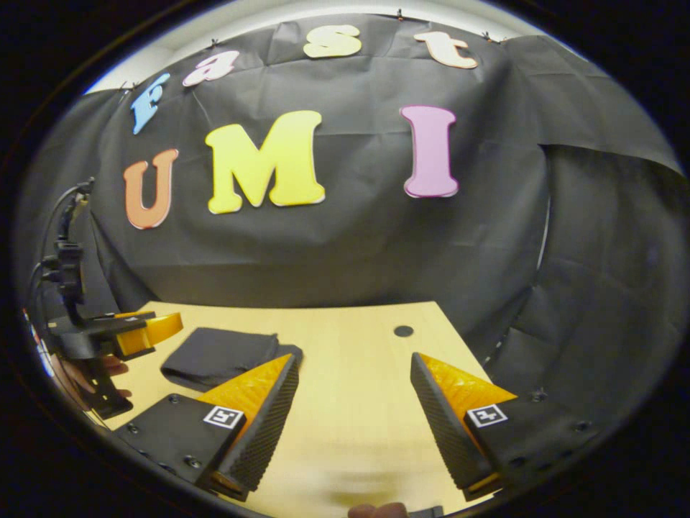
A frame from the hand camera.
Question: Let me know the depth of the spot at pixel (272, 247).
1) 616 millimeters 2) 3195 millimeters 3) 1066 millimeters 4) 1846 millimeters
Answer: 1

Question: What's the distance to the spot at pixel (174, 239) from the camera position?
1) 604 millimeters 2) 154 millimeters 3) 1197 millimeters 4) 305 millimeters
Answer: 1

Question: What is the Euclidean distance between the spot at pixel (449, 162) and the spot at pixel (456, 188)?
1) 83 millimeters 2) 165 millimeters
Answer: 1

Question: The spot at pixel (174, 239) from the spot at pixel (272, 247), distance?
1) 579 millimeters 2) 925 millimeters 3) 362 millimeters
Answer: 3

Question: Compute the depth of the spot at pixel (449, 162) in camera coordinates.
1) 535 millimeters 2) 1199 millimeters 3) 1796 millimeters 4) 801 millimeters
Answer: 1

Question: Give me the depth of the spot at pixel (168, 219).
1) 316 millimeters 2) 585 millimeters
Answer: 2

